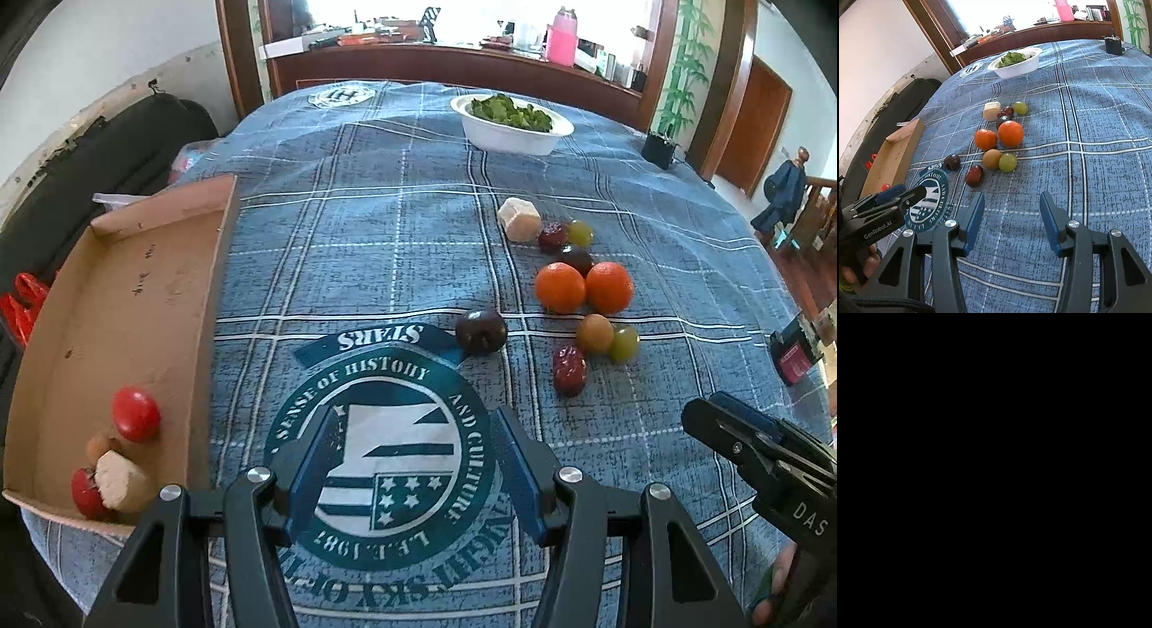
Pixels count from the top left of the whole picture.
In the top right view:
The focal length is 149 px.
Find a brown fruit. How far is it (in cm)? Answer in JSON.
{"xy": [991, 159], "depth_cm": 18.2}
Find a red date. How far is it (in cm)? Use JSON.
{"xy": [974, 175], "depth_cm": 18.2}
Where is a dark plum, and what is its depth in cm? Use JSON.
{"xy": [952, 162], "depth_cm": 21.0}
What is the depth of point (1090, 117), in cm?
18.4
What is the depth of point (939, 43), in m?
0.982
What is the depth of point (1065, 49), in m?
0.368
